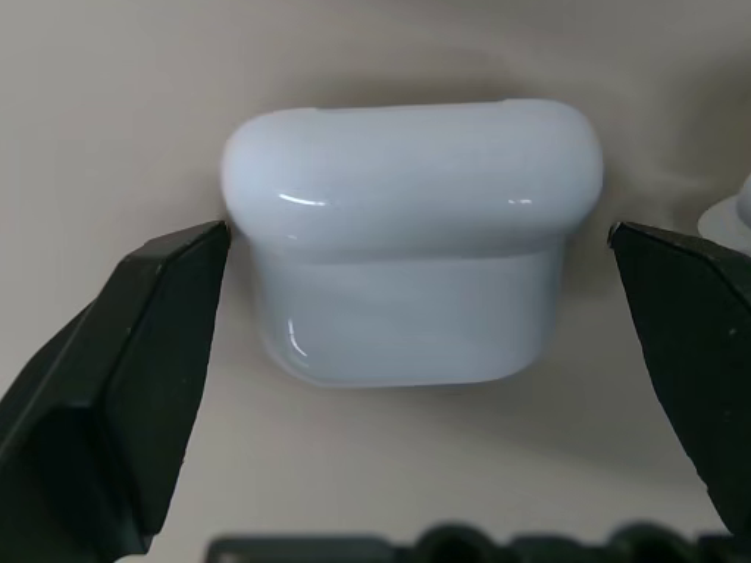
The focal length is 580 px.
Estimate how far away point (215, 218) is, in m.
0.10
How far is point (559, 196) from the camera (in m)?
0.08
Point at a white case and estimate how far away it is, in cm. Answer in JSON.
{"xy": [412, 243], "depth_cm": 8.3}
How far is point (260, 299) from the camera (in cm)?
9.3
